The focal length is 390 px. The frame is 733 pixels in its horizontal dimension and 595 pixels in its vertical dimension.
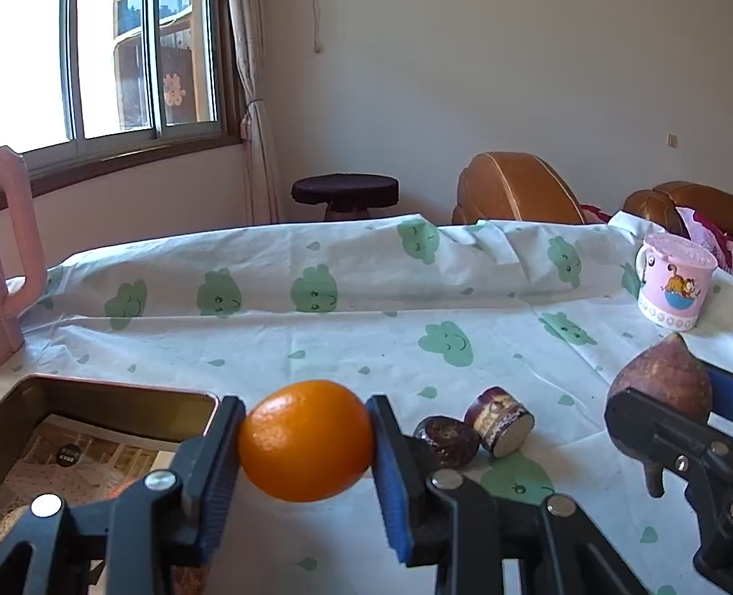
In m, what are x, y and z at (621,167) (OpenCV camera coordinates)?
(1.796, -0.888, 2.164)

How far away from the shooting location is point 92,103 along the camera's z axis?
111.5cm

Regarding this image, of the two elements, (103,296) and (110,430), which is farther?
(103,296)

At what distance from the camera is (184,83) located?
1.718 metres

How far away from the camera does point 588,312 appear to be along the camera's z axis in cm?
37.2

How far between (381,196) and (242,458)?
2.054 meters

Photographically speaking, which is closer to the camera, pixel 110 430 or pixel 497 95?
pixel 110 430

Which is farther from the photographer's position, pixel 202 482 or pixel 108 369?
pixel 108 369

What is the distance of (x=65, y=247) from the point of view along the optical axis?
1.003 meters

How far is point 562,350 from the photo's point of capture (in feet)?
1.002

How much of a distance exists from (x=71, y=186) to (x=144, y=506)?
1.385 m

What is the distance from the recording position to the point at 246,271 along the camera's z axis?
36.2 cm

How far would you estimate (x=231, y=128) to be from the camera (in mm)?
2077

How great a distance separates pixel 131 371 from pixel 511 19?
8.886 ft

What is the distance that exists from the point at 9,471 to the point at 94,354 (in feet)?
0.464

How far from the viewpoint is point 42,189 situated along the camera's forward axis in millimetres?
869

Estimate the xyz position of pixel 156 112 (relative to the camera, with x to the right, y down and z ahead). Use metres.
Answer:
(-0.939, -0.880, 1.467)

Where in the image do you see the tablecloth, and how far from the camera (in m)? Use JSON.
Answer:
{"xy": [379, 319], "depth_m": 0.353}
